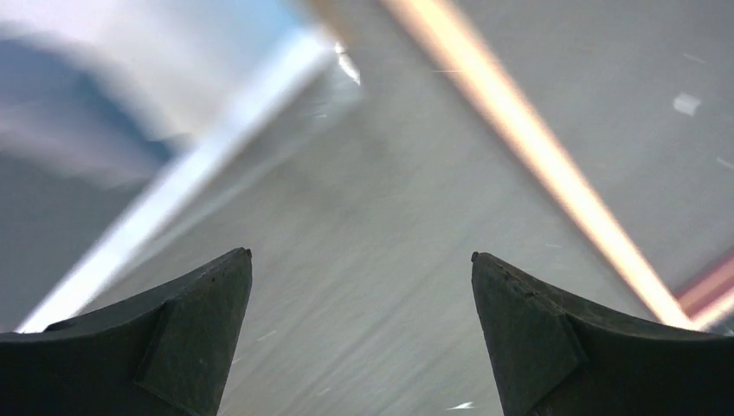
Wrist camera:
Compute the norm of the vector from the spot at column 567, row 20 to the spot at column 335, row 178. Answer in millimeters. About 148 millimeters.
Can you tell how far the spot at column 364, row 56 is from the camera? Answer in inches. About 7.3 inches.
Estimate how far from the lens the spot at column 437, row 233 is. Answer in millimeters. About 240 millimeters.
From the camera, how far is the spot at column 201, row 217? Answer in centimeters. About 20.7 centimeters.
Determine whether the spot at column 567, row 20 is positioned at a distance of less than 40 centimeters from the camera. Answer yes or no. Yes.
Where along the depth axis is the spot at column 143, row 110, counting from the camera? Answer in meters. About 0.176 meters.
